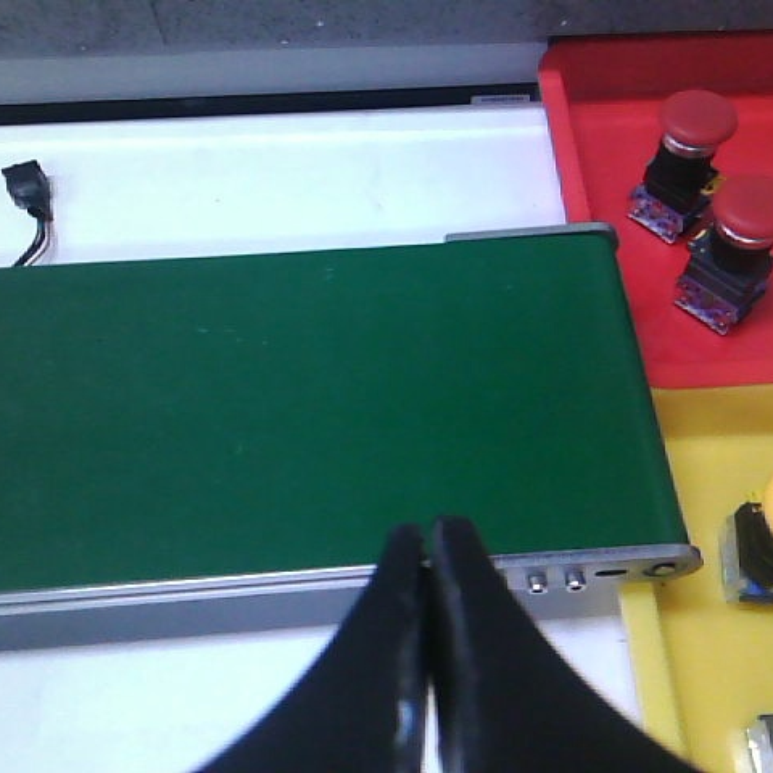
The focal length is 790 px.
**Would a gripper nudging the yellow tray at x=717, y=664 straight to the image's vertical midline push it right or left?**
left

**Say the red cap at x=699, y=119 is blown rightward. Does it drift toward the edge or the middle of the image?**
the edge

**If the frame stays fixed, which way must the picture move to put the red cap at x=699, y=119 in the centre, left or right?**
left

